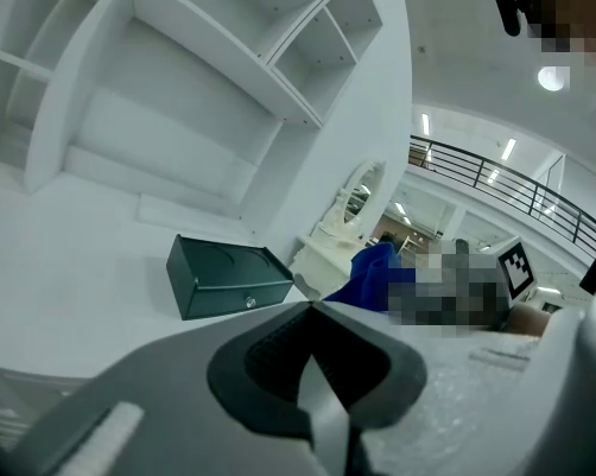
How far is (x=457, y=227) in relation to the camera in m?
2.627

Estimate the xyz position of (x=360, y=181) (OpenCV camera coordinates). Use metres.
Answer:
(0.526, -0.474, 1.401)

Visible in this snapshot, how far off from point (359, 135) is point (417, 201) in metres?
3.580

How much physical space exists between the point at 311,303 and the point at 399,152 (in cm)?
206.1

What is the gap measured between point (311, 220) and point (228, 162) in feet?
2.324

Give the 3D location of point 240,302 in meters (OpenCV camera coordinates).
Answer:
(-0.108, 0.122, 0.328)

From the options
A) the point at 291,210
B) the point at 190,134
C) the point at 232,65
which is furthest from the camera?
the point at 291,210

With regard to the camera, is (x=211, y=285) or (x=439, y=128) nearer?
(x=211, y=285)

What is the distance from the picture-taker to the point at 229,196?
762mm

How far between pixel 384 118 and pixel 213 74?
4.131ft

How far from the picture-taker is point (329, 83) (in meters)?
0.541

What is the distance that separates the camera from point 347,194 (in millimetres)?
1239

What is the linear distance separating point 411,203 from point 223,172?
454.0cm

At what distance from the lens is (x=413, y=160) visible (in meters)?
3.325

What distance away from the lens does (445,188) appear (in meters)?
2.746

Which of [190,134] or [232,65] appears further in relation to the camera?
[190,134]

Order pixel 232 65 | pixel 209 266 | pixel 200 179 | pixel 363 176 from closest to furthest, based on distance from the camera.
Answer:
pixel 209 266 → pixel 232 65 → pixel 200 179 → pixel 363 176

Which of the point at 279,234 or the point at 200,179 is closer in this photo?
the point at 200,179

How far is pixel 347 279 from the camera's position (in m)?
1.011

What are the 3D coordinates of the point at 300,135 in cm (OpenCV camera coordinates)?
(0.9, -39.3, 62.0)

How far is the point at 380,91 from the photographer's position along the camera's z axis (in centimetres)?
93.1

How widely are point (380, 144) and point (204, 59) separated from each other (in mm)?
1364

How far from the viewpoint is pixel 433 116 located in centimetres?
309.4
